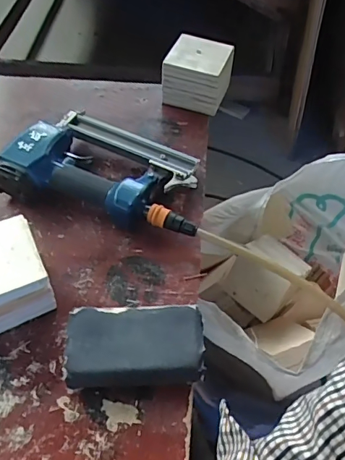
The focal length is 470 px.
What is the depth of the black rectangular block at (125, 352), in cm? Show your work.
Edges: (64, 349), (203, 346)
True size: about 14.3 cm
Size in pixels = sqrt((203 - 64)^2 + (349 - 346)^2) = 139 px
Distance = focal length * true size / size in pixels = 470 * 14.3 / 139 = 48.4 cm
